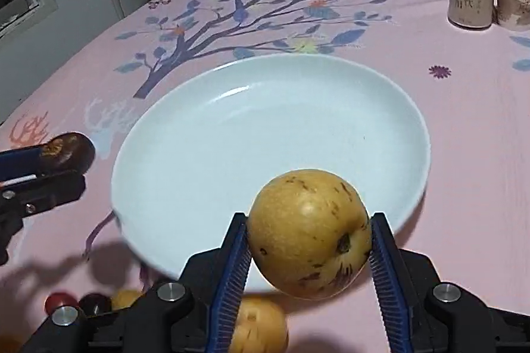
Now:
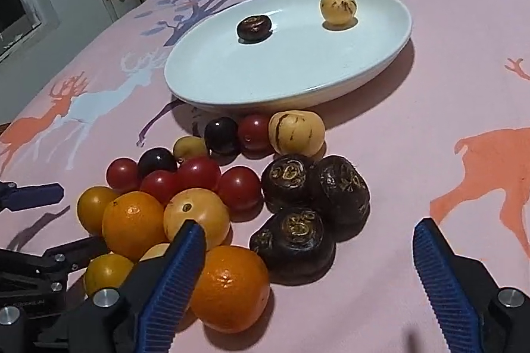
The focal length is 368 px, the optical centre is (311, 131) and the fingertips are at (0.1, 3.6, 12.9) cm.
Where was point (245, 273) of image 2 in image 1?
out of view
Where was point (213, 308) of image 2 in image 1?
out of view
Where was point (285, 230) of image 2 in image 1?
out of view
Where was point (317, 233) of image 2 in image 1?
out of view
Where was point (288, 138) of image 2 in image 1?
[238, 351]
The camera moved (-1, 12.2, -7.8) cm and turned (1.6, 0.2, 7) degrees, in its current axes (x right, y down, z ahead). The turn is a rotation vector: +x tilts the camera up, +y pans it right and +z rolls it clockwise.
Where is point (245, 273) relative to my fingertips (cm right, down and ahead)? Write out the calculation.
In image 1: out of view, so can't triangulate
Estimated depth ≈ 16.2 cm
Right of the camera ≈ -3.1 cm
Down from the camera ≈ 6.7 cm
Offset = (right, down, depth) − fingertips = (-3.1, 6.7, 16.2) − (0.1, 3.6, 12.9) = (-3.2, 3.1, 3.3) cm
If I closed now, would that point be between the fingertips? no
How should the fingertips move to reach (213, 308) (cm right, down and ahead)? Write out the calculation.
In image 1: out of view, so can't triangulate
Estimated depth ≈ 15.2 cm
Right of the camera ≈ -4.5 cm
Down from the camera ≈ 8.2 cm
Offset = (right, down, depth) − fingertips = (-4.5, 8.2, 15.2) − (0.1, 3.6, 12.9) = (-4.6, 4.6, 2.3) cm
If I closed now, would that point be between the fingertips? no
